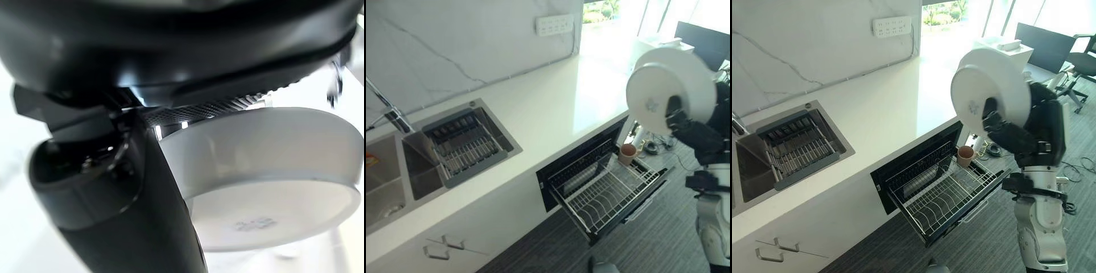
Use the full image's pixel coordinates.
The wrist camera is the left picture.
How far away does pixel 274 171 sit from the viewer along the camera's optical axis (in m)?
0.095

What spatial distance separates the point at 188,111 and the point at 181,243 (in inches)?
2.36

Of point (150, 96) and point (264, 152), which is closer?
point (150, 96)

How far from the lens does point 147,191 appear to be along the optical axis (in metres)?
0.059

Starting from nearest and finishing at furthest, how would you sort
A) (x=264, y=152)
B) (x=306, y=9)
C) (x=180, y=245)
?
(x=306, y=9), (x=180, y=245), (x=264, y=152)

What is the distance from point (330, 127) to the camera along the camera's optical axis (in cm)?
10.3

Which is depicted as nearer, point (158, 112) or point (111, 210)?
point (111, 210)

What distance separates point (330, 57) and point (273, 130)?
0.149 feet

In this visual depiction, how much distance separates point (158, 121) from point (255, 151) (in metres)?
0.057

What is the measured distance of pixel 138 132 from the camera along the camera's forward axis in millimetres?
62

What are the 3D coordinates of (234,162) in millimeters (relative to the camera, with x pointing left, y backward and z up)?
(-30, -98, -12)

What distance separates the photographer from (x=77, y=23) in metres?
0.042

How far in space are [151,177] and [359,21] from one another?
0.098 meters

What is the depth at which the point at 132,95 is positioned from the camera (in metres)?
0.063

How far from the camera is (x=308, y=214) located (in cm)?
13.1

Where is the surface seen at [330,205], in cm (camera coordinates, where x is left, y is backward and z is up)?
(-10.6, -12.3, -4.5)

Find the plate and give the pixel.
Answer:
(273, 170)

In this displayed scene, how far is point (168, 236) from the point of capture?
0.066 meters
